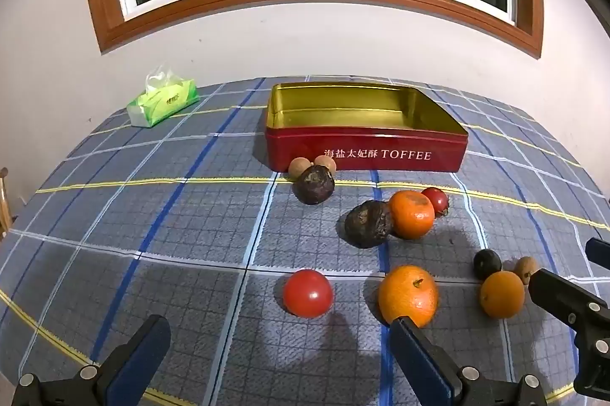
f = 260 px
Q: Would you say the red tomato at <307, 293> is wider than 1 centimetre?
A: yes
